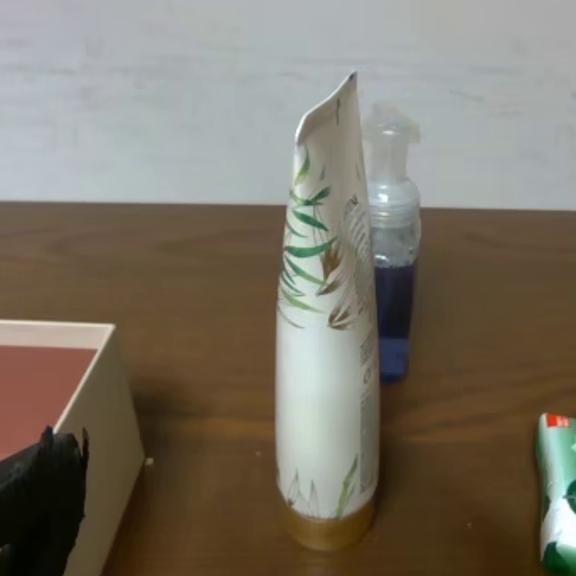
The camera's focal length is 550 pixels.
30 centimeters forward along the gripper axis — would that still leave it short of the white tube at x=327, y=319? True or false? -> False.
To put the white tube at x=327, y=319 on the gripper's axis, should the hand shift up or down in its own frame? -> Down.
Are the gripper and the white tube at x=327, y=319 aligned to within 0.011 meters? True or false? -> False.
